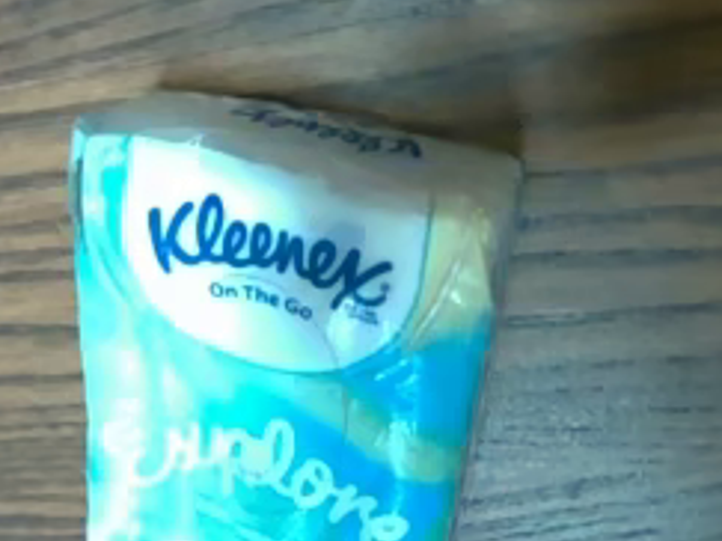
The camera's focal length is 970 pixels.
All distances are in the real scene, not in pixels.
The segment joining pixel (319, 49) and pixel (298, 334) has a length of 44 millimetres.
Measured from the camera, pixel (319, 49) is 128 millimetres away.
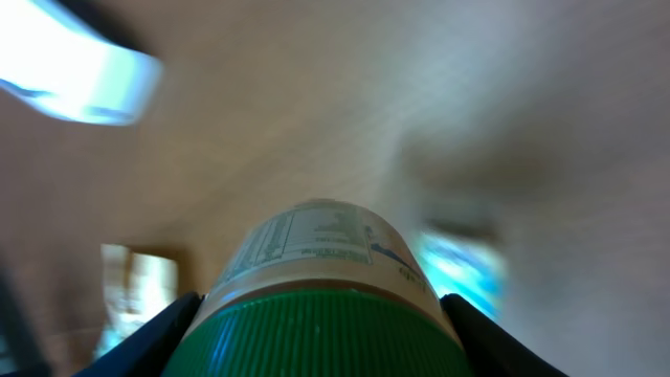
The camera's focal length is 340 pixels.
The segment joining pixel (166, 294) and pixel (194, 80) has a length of 251 millimetres.
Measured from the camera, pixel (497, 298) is 252 millimetres away.
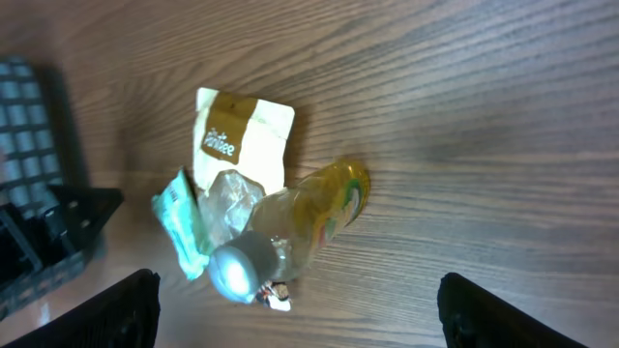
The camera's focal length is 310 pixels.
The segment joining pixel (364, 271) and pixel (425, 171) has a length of 117 millimetres.
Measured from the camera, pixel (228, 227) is 328 millimetres away.
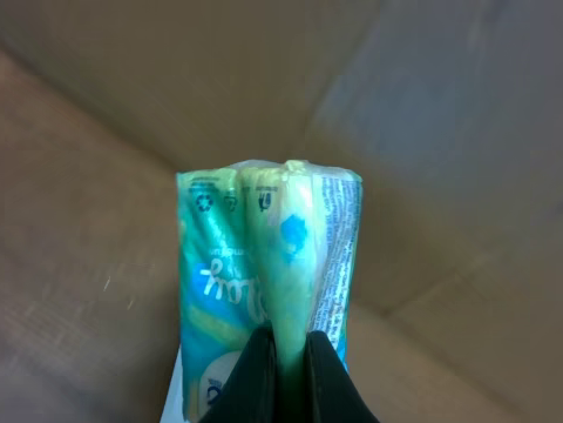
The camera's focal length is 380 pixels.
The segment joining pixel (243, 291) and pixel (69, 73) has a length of 330 millimetres.
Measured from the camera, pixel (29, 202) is 281 millimetres away.
